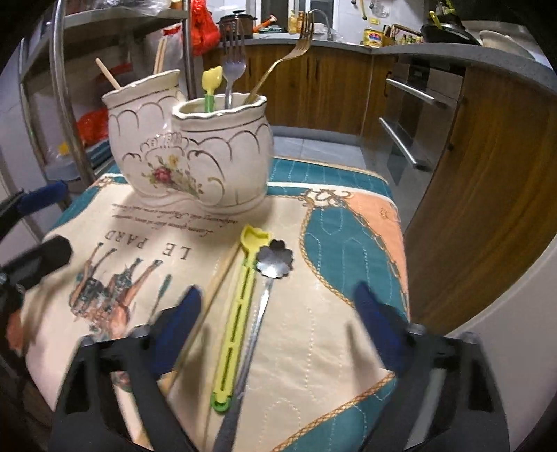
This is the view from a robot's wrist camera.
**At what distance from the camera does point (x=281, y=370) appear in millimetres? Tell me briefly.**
Depth: 106 mm.

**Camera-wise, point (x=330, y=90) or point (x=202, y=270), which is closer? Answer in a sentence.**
Point (x=202, y=270) is closest.

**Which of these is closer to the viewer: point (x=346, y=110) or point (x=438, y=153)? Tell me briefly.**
Should be point (x=438, y=153).

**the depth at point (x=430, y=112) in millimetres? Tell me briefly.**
Roughly 456 mm from the viewpoint.

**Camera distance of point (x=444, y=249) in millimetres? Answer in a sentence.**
It's roughly 400 mm from the lens.

